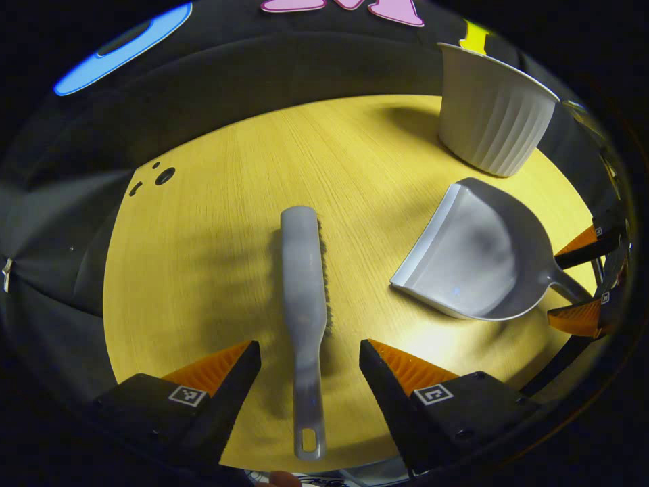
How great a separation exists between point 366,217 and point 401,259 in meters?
0.07

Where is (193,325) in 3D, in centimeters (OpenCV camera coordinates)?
(-14.8, 10.7, 19.8)

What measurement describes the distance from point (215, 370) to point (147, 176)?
51.0cm

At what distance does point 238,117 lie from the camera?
0.39 m

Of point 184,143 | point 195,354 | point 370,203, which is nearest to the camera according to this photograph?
point 195,354

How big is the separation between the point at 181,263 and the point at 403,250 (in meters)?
0.28

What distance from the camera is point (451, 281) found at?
0.686ft

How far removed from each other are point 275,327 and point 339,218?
6.26 inches

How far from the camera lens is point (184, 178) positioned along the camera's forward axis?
1.073ft

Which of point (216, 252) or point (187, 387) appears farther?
point (216, 252)

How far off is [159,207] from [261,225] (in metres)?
0.22

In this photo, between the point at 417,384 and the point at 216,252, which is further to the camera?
the point at 216,252

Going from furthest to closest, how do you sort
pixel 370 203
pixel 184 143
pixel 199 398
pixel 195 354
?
pixel 184 143, pixel 370 203, pixel 195 354, pixel 199 398

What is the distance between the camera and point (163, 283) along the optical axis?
0.23m

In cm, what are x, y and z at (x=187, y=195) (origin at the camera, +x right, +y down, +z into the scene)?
(-22.9, -9.5, 30.3)

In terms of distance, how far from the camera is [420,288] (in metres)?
0.21

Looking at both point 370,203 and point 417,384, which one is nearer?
point 417,384

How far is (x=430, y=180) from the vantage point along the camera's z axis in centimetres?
28.5

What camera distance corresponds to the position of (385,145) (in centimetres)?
33.0

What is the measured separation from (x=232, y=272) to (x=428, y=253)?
8.93 inches

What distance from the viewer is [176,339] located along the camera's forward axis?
0.19 metres

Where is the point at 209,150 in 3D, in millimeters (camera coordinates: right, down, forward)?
(-235, -223, 365)

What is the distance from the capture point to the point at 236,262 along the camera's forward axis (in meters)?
0.24
